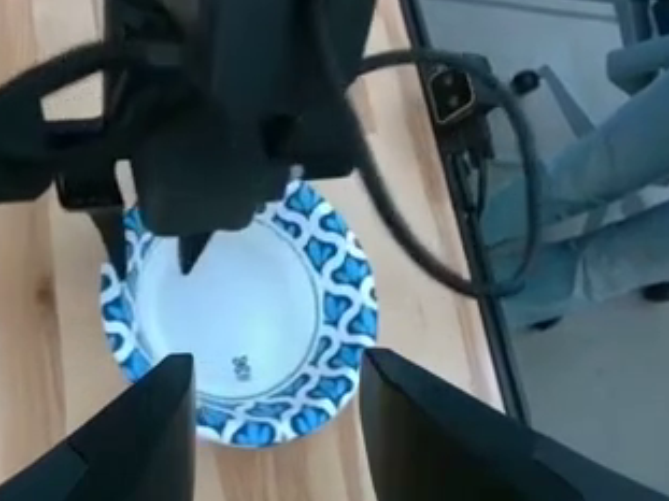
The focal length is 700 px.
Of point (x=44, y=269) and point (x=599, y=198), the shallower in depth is point (x=44, y=269).
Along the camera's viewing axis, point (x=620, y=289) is 1.28 m out.
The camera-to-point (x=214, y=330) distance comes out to 0.46 m.
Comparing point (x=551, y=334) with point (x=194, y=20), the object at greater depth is point (x=551, y=334).
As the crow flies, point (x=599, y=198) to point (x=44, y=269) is 1.06 m.
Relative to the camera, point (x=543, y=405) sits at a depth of 1.71 m.
